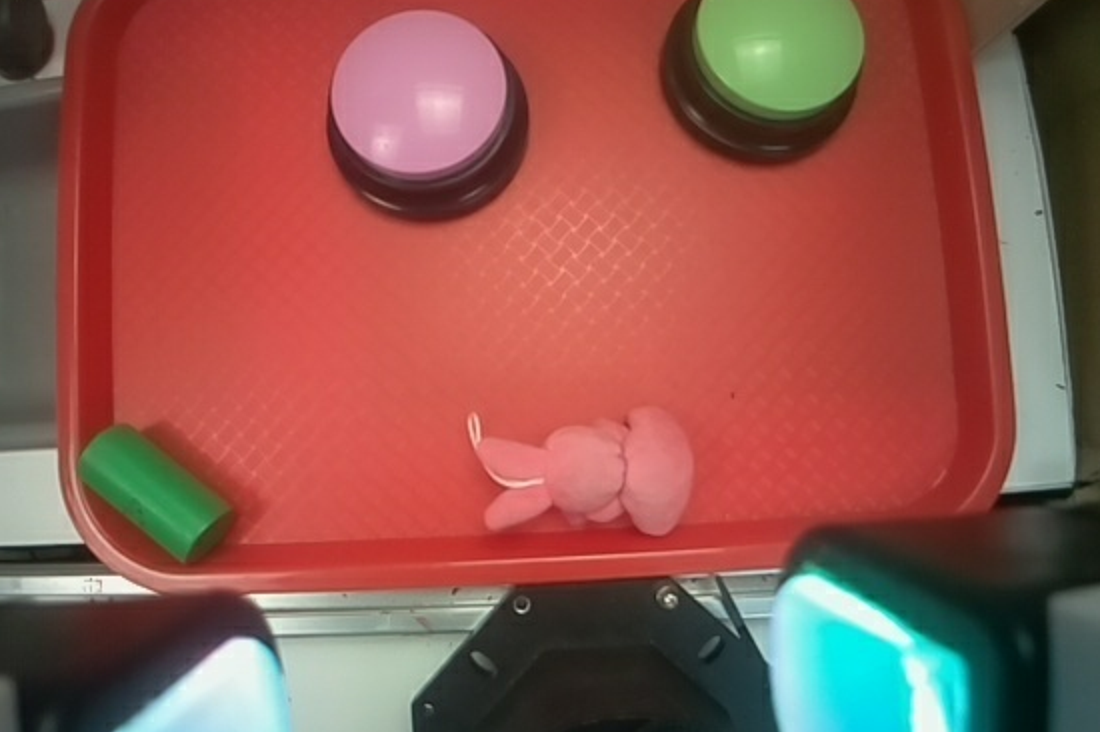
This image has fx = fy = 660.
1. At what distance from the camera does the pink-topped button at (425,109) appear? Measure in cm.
Its depth is about 25.2 cm.
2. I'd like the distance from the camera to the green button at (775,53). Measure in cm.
About 25.2 cm from the camera.
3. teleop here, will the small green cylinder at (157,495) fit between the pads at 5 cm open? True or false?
True
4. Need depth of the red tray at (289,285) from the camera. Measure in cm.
I'd say 28.7 cm.
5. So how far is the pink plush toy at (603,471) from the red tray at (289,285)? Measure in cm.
That's roughly 15.9 cm.
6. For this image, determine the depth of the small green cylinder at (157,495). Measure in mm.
Somewhere near 257 mm.
